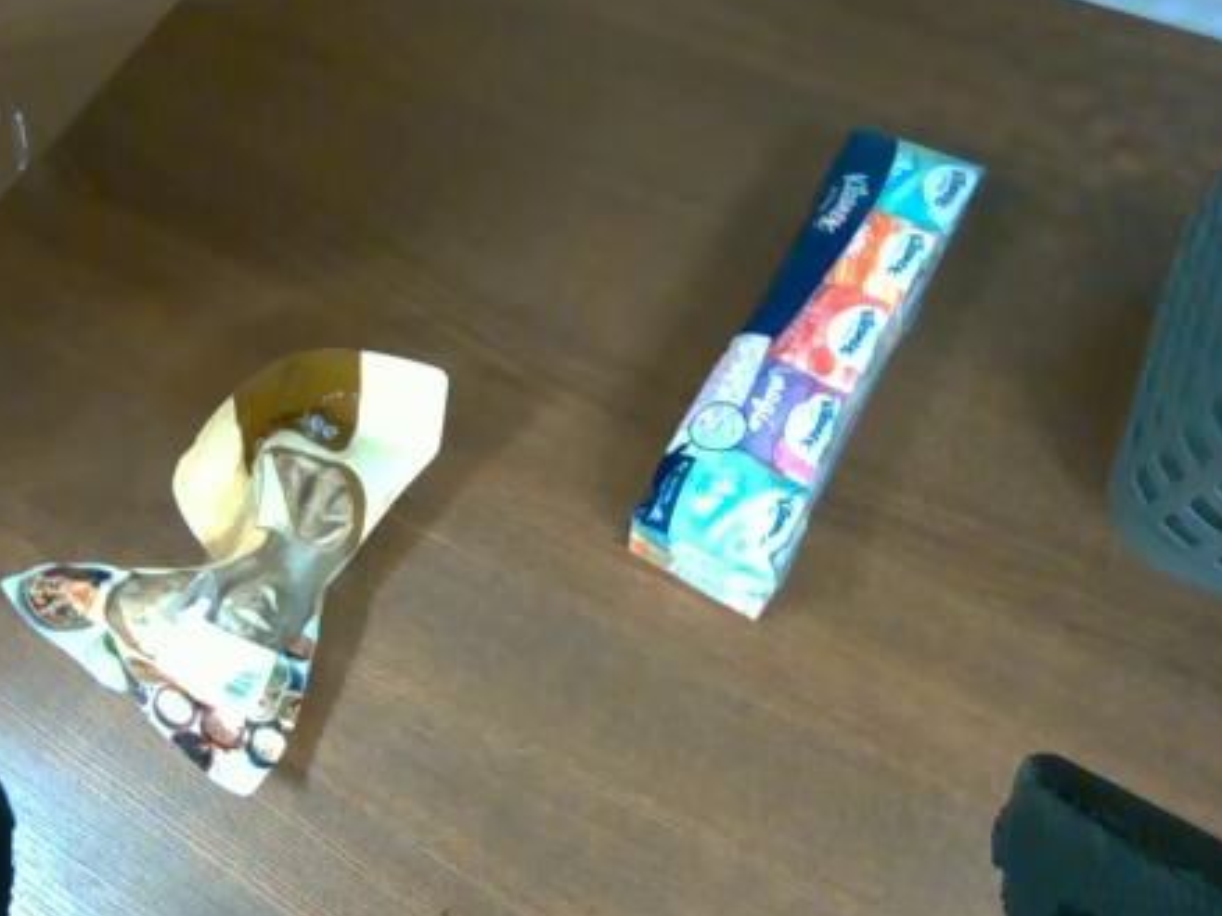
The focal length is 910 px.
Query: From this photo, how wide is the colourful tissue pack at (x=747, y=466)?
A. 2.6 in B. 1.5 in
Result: A
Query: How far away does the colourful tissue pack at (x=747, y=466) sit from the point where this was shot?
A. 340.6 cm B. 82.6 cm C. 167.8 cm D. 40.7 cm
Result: D
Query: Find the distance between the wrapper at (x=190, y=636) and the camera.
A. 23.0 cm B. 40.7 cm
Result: B
